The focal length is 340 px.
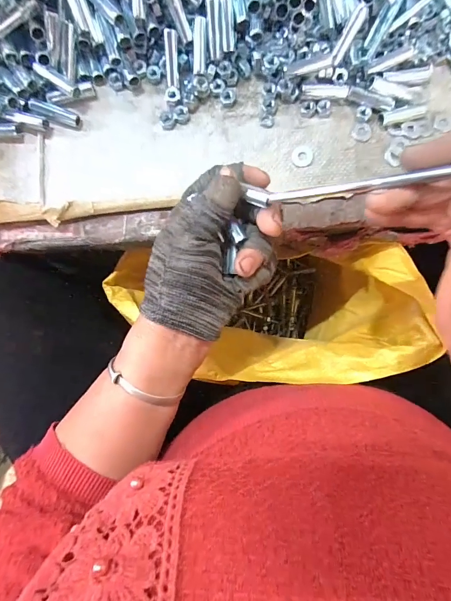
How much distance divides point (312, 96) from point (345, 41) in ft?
0.151

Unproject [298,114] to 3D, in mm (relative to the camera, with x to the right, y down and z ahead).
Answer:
(67, -171, 316)

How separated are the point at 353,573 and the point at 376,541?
0.020 metres

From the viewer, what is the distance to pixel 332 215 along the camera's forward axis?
311 mm

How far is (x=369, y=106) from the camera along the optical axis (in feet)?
1.016

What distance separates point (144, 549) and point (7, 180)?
322mm

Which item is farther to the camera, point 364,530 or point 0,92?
point 0,92

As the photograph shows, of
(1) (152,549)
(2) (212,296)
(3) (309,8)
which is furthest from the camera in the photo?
(3) (309,8)

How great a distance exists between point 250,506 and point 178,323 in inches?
4.88

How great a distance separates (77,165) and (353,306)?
361mm

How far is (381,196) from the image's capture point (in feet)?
0.627

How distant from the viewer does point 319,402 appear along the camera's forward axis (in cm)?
28.9

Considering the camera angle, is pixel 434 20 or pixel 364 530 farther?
pixel 434 20

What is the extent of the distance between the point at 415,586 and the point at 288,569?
5.5 centimetres

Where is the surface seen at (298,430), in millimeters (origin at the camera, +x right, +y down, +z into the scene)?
(57, 102, 268)

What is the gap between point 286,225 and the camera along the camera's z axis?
32.0cm

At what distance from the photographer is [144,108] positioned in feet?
1.049

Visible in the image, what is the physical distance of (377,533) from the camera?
0.172m

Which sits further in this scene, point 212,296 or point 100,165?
point 100,165

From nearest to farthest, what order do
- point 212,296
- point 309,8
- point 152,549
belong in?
1. point 152,549
2. point 212,296
3. point 309,8

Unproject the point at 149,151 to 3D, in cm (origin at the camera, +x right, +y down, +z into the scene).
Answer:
(-7.0, -13.7, 31.8)

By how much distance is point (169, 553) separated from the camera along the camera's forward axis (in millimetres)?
169

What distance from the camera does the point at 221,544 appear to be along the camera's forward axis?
17.2 centimetres
